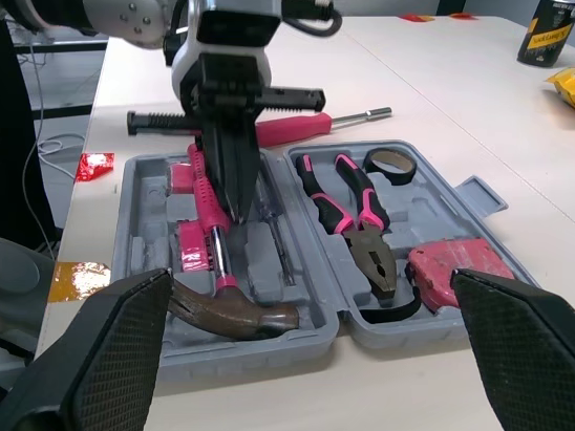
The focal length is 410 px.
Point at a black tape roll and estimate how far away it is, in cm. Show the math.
Location: (380, 156)
Edge pixels: (366, 154), (413, 176)
Size in pixels = √((413 − 366)² + (176 − 154)²) = 52 px
Real size ≈ 4.4 cm
Distance from the camera = focal length × real size / size in pixels = 410 × 4.4 / 52 = 34.7 cm
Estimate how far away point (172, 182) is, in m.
0.308
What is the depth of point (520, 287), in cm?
8.1
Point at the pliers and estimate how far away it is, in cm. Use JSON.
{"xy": [371, 253], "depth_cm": 26.3}
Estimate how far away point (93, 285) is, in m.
0.252
